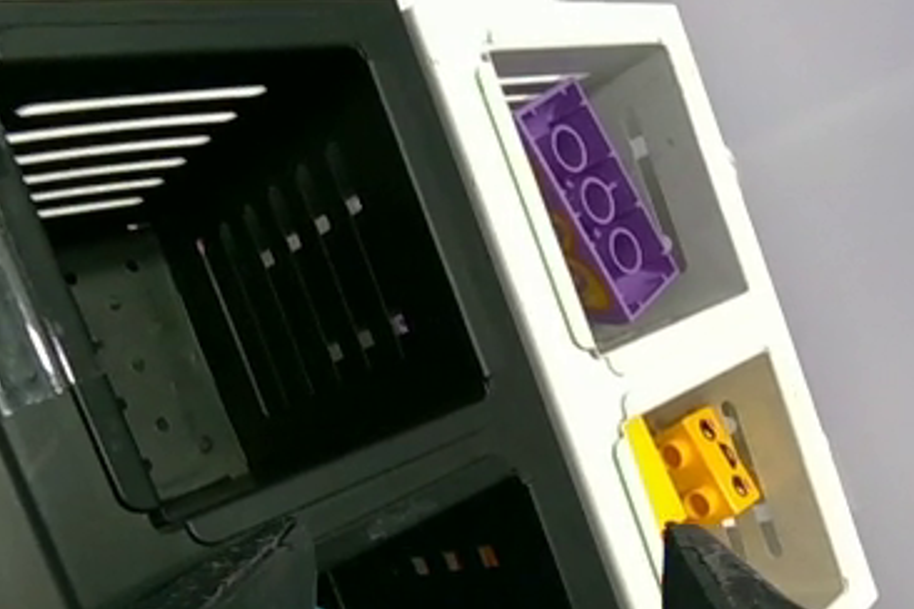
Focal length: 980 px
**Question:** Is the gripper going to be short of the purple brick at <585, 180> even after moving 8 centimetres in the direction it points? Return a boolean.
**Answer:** True

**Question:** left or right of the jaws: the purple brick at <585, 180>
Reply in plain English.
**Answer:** The side of the gripper that the purple brick at <585, 180> is on is the right.

